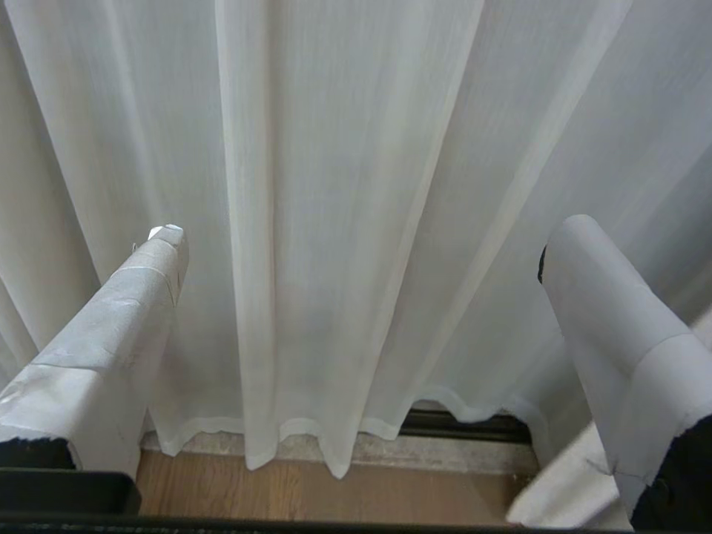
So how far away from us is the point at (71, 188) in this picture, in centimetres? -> Roughly 53.1 cm.
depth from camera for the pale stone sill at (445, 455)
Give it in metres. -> Roughly 1.078 m.
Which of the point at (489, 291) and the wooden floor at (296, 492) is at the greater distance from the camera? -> The wooden floor at (296, 492).
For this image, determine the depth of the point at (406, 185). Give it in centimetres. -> Roughly 49.1 cm.
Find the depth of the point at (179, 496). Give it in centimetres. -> Roughly 97.8 cm.
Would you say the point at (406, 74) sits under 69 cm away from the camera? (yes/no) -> Yes.
